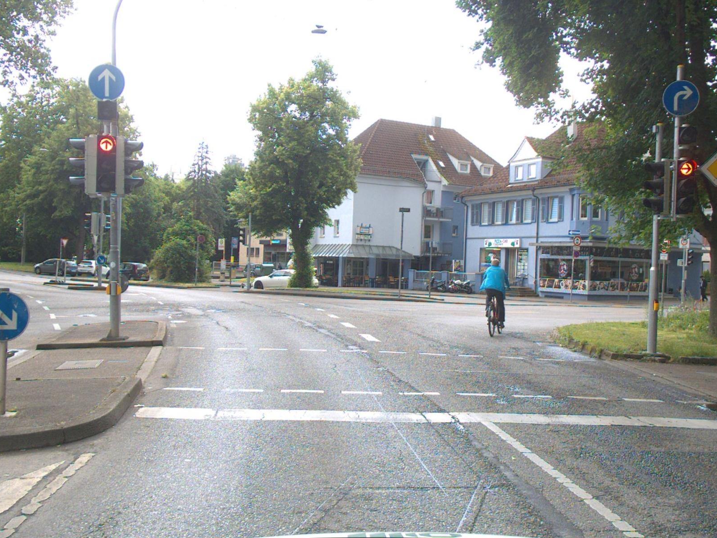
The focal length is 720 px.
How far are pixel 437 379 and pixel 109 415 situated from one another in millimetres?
4603

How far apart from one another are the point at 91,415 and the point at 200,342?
723cm

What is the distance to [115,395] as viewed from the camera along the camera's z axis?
723cm

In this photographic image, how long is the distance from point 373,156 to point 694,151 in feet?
147

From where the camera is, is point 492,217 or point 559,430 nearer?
point 559,430

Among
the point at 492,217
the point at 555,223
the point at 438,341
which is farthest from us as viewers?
the point at 492,217

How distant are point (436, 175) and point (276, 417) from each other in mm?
58053

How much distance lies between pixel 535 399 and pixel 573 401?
0.43 metres

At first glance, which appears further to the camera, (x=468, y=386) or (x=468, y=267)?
(x=468, y=267)

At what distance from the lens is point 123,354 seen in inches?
451

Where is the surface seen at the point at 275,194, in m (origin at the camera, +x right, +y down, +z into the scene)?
(-4.62, -3.98, 40.53)

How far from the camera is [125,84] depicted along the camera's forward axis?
11998 millimetres

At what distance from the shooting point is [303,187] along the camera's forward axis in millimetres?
39785

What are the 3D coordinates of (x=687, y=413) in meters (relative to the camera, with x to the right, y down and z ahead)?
(3.69, 1.54, 8.07)

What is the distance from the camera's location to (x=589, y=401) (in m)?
8.37

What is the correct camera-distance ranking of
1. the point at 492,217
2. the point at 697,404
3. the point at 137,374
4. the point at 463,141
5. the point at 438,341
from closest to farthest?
the point at 697,404
the point at 137,374
the point at 438,341
the point at 492,217
the point at 463,141

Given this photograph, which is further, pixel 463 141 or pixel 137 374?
pixel 463 141

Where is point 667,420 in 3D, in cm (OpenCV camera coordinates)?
(323, 151, 756)

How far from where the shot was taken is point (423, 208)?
60.9 meters

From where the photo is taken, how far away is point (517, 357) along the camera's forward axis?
506 inches

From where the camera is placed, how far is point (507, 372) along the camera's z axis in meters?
10.9

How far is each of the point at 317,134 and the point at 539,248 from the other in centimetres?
1938

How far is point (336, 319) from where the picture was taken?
20.0 m
